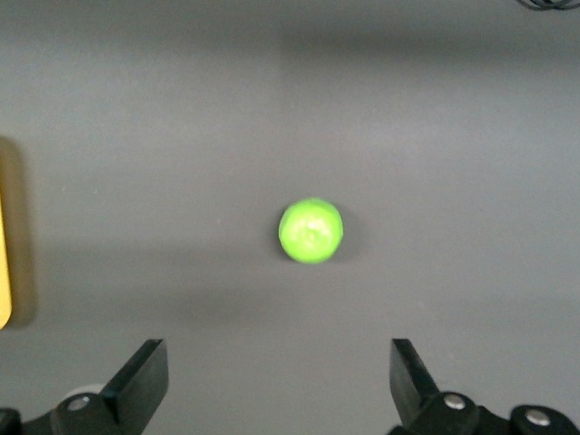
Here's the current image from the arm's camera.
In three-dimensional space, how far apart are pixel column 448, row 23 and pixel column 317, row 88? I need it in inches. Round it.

Approximately 7 in.

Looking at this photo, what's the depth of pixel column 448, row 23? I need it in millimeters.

Approximately 451 mm.

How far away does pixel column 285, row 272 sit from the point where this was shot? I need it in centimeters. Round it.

Approximately 50 cm.

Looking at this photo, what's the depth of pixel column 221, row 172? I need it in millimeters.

Approximately 485 mm.

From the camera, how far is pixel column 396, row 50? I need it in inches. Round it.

Approximately 18 in.

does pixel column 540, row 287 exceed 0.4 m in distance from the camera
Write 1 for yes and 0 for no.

1

